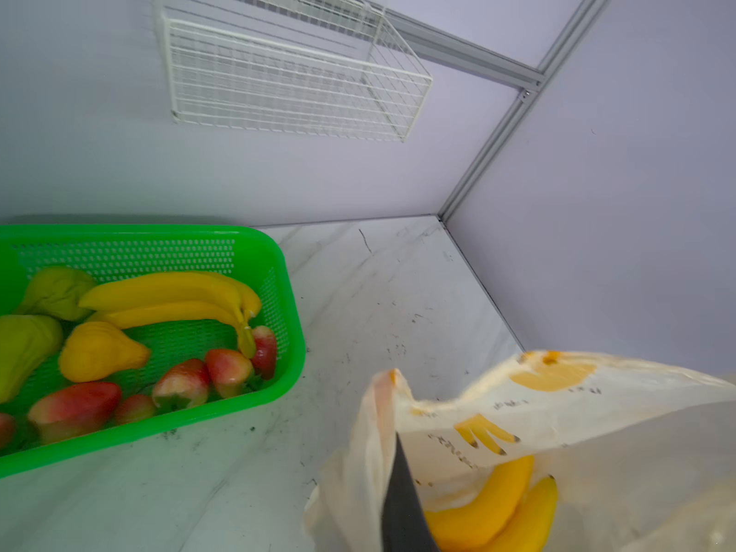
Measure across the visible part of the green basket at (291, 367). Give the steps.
Physical size ~ 26.1 cm
Edges: (127, 224), (127, 442)
Apparent size = 442 - 224 = 218 px
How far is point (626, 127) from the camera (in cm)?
58.6
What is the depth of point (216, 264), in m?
0.511
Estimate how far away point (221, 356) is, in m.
0.414
